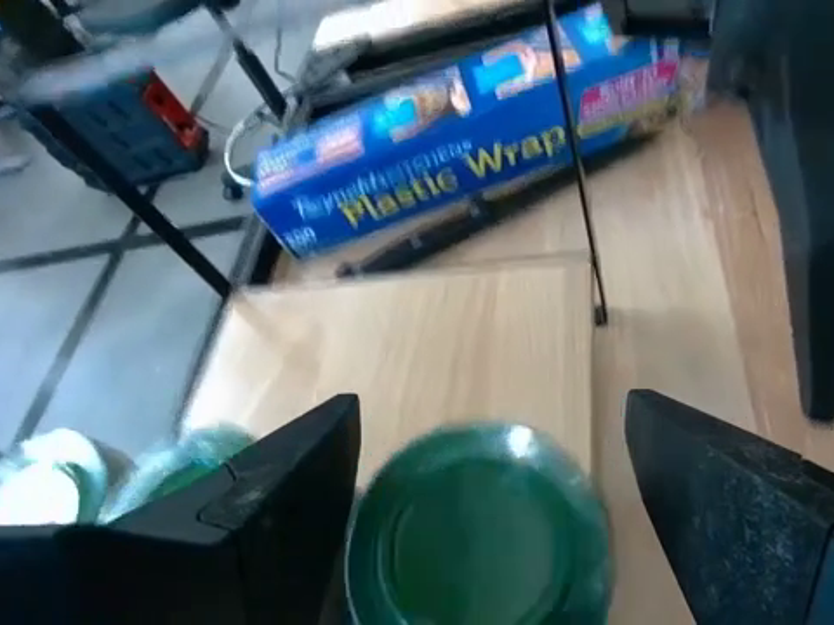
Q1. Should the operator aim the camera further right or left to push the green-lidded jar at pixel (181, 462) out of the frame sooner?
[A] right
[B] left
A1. [A]

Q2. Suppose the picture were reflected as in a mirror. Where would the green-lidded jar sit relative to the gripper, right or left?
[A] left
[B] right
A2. [B]

